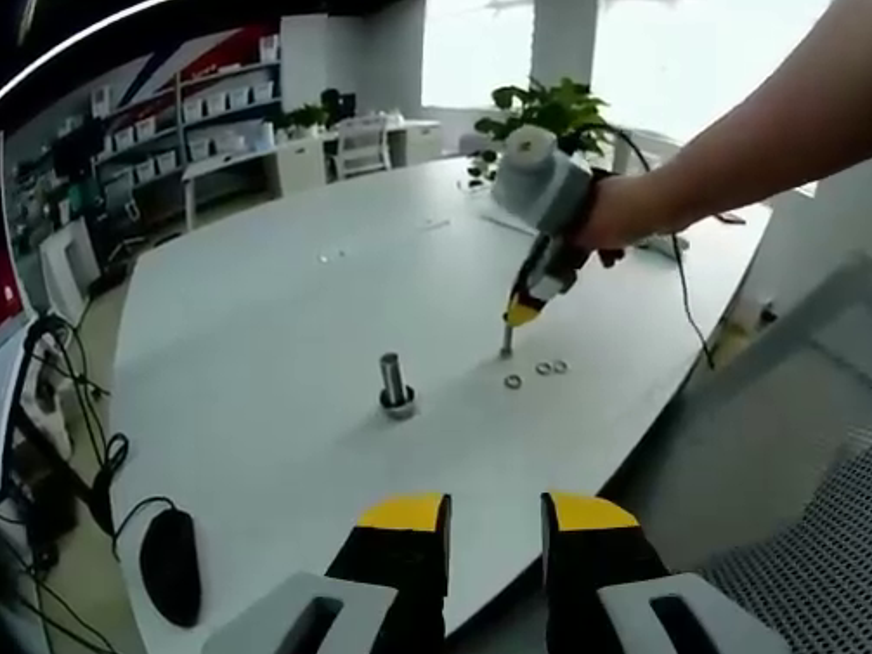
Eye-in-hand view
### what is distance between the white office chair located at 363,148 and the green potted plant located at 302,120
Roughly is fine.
Roughly 78cm

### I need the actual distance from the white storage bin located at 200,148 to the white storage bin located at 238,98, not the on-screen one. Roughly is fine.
Roughly 92cm

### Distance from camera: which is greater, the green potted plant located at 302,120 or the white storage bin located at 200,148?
The white storage bin

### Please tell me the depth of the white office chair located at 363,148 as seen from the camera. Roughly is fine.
Roughly 296cm

